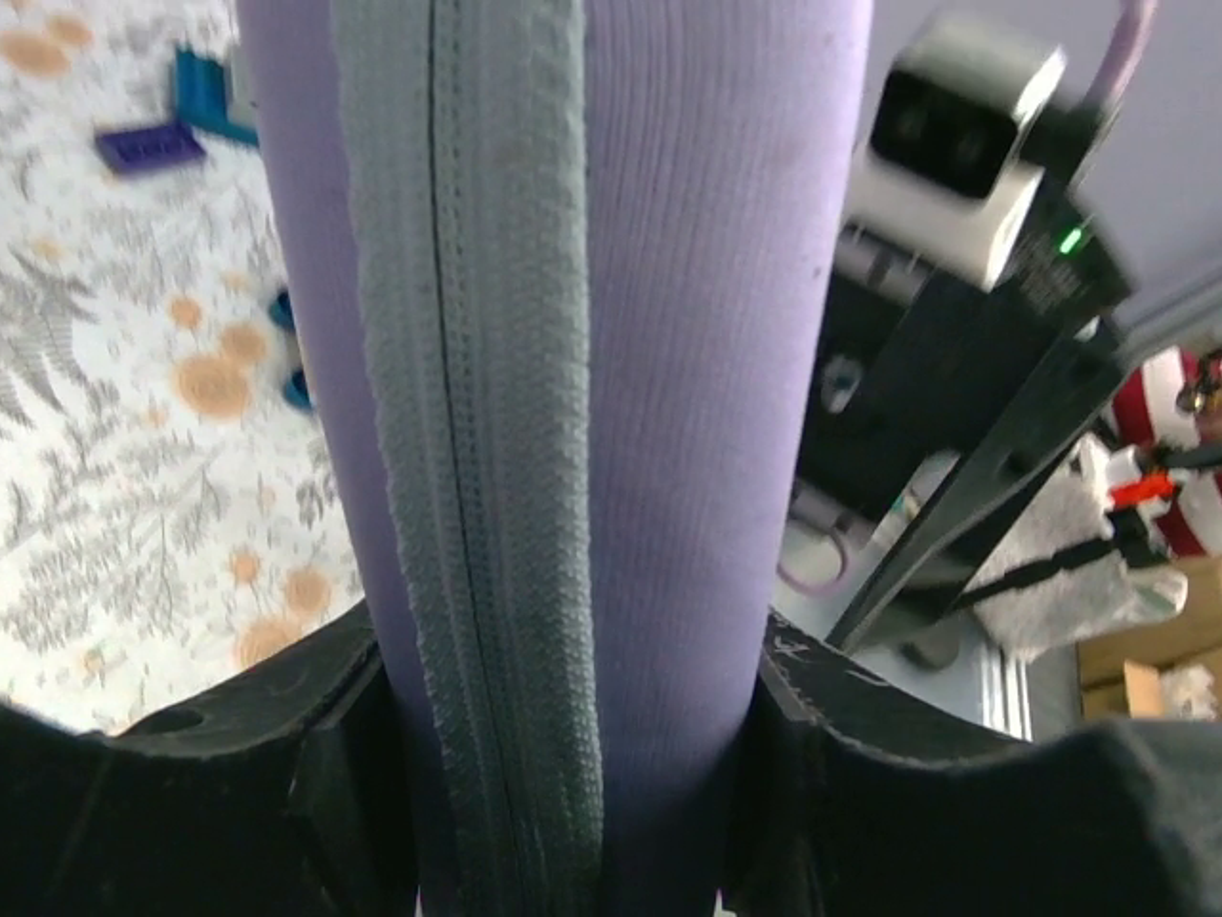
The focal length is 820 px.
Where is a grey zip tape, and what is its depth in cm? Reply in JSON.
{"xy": [461, 67], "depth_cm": 5.4}
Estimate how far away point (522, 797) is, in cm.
8.0
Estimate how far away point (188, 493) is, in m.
0.461
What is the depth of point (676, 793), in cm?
8.6
